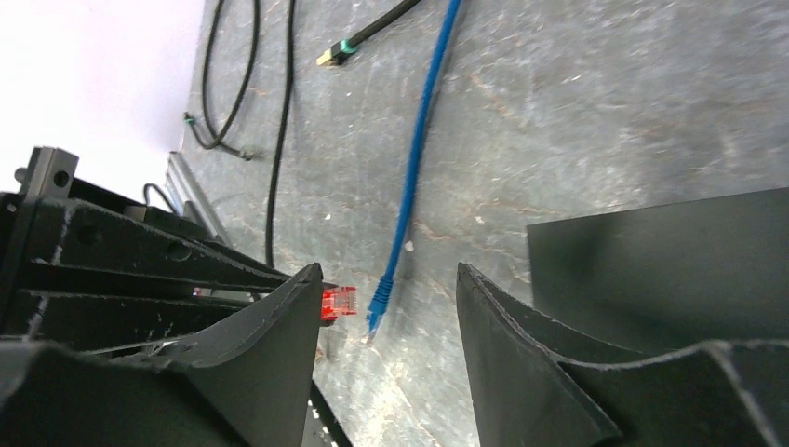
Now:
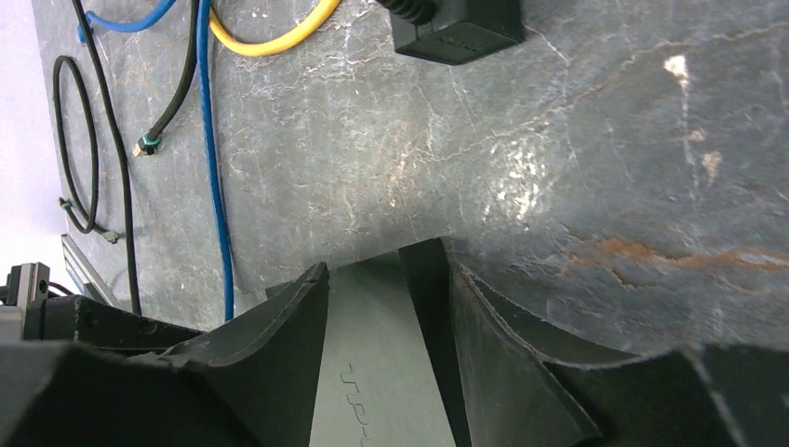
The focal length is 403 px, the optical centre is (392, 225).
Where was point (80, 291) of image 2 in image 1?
[170, 206]
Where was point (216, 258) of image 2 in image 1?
[399, 189]
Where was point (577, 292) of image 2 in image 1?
out of view
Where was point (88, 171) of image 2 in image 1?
[232, 86]
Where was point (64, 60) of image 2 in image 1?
out of view
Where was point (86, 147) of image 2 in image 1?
[238, 62]
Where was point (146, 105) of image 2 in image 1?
[347, 13]
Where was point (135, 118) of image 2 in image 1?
[323, 28]
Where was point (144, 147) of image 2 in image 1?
[337, 55]
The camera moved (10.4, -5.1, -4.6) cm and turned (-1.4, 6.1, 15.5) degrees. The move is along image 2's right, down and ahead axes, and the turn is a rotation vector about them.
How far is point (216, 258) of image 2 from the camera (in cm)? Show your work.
In image 1: (399, 189)
Lens distortion: small
Corrected for the turn = (399, 189) rotated by (1.4, -6.1, -15.5) degrees = (345, 184)
Disparity in x = 345 − 216 = 129 px
Pixels from centre = 345 − 392 = -47 px
Depth = (focal length × move right − pixels from centre × move ahead) / disparity = (403 × 10.4 − (-47) × (-4.6)) / 129 = (4191.2 − 216.2) / 129 = 3975 / 129 = 30.8 cm
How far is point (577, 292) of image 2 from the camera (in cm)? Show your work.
In image 1: out of view, so can't triangulate
Depth by eye ≈ 12.4 cm
